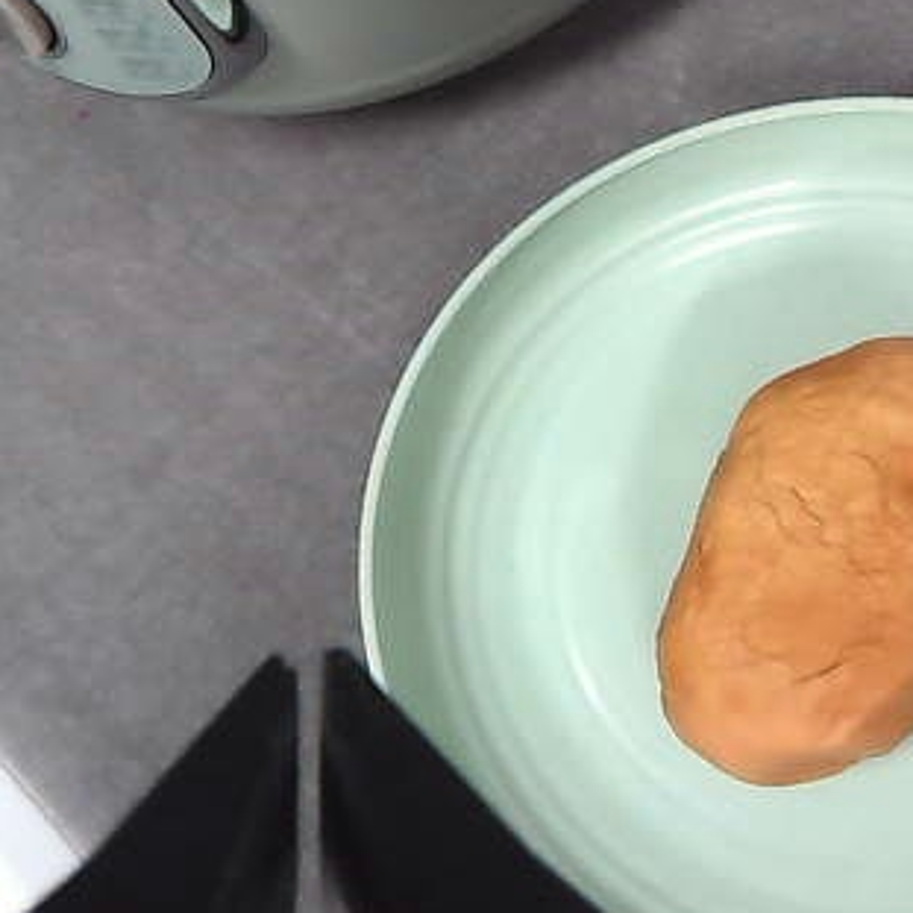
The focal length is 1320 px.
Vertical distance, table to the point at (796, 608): 5.5 centimetres
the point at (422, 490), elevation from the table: 1.7 centimetres
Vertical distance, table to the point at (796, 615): 5.4 centimetres
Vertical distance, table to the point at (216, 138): 0.0 centimetres
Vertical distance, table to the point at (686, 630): 4.8 centimetres
